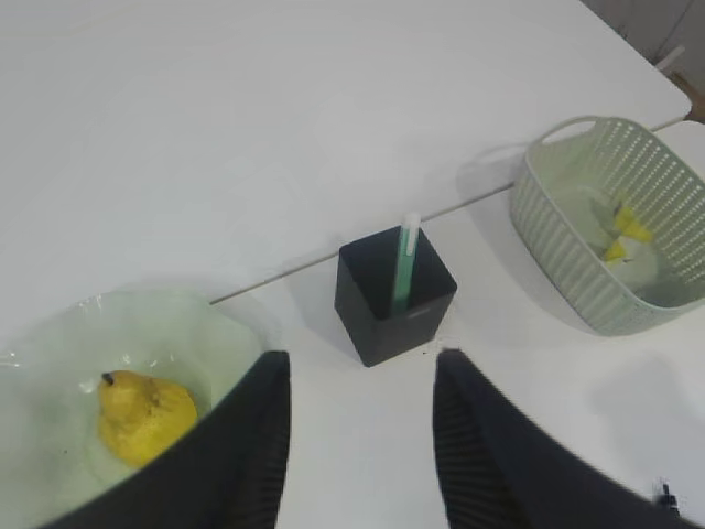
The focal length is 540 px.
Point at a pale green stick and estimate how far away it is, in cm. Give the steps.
Location: (403, 262)
Endpoints: (399, 312), (412, 213)
Apparent span = √((412 − 399)² + (312 − 213)²) = 100 px
True span ≈ 8.5 cm
Depth = focal length × true span ÷ apparent span = 540 × 8.5 ÷ 100 = 45.9 cm
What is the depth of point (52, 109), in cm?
64.2
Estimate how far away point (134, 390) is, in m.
0.39
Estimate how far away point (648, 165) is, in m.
0.57
